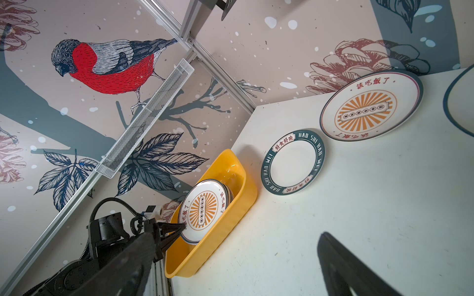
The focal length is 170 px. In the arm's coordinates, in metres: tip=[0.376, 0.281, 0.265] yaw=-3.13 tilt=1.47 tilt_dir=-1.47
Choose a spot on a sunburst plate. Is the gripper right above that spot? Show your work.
Sunburst plate: at (369, 107)
Going straight down, the gripper lands: below the picture
Gap right in the picture ~ 0.182 m
Gap up in the picture ~ 0.283 m
Picture right, in the arm's axes = (cos(yaw), sin(yaw)) = (cos(-3.13), sin(-3.13)) = (-1.000, -0.012)
Picture up, in the arm's axes = (-sin(yaw), cos(yaw)) = (0.012, -1.000)
Move = gap right * picture right + gap up * picture up = 0.182 * (-1.000, -0.012) + 0.283 * (0.012, -1.000) = (-0.179, -0.285) m
New position = tip + move = (0.376, 0.281) + (-0.179, -0.285) = (0.197, -0.004) m
Distance to move = sqrt((-0.179)**2 + (-0.285)**2) = 0.337 m
Lined up (within 0.02 m)? 0.337 >= 0.02, so no
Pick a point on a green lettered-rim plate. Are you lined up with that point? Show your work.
Green lettered-rim plate: at (292, 163)
Going straight down, the gripper lands: below the picture
Gap right in the picture ~ -0.017 m
Gap up in the picture ~ 0.282 m
Picture right, in the arm's axes = (cos(yaw), sin(yaw)) = (cos(-3.13), sin(-3.13)) = (-1.000, -0.012)
Picture up, in the arm's axes = (-sin(yaw), cos(yaw)) = (0.012, -1.000)
Move = gap right * picture right + gap up * picture up = -0.017 * (-1.000, -0.012) + 0.282 * (0.012, -1.000) = (0.020, -0.282) m
New position = tip + move = (0.376, 0.281) + (0.020, -0.282) = (0.396, -0.001) m
Distance to move = sqrt(0.020**2 + (-0.282)**2) = 0.283 m
Lined up (within 0.02 m)? 0.283 >= 0.02, so no
